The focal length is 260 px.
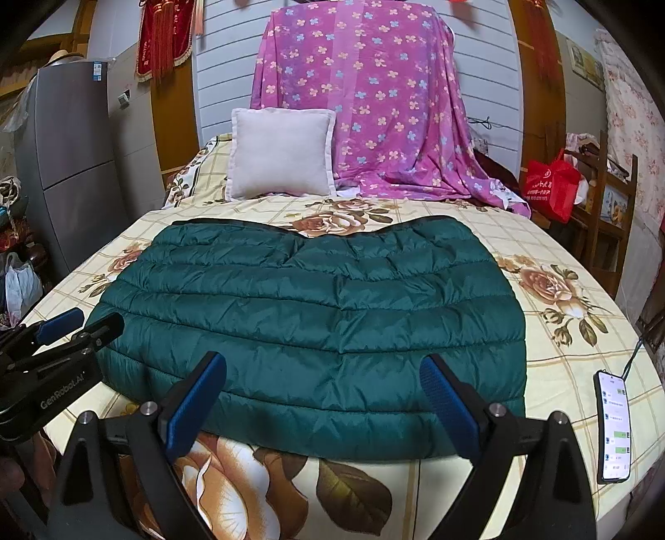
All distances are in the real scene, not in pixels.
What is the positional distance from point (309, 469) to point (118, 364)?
19.9 centimetres

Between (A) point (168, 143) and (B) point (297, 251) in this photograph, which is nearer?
(B) point (297, 251)

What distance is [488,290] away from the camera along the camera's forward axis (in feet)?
0.621

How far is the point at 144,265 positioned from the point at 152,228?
513 mm

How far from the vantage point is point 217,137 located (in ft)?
3.400

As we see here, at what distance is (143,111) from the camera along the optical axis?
41.39 inches

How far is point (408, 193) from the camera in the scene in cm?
91.5

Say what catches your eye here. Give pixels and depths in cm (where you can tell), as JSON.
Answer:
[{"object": "floral bed sheet", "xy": [573, 349]}, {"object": "white cushion", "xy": [282, 153], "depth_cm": 82.8}, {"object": "phone", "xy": [615, 423]}]

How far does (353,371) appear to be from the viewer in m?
0.163

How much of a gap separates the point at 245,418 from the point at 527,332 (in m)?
0.347

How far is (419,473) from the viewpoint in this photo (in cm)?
15.0

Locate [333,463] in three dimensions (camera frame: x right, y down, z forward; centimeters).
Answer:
(1.0, 14.3, 16.6)

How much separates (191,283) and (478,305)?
261mm

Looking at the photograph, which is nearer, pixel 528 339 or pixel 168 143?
pixel 528 339

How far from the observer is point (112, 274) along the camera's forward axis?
0.462 meters

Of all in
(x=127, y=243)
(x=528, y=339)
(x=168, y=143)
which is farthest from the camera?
(x=168, y=143)

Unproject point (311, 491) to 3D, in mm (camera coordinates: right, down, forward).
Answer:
(-7, 158, 146)

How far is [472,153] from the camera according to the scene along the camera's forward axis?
783 mm
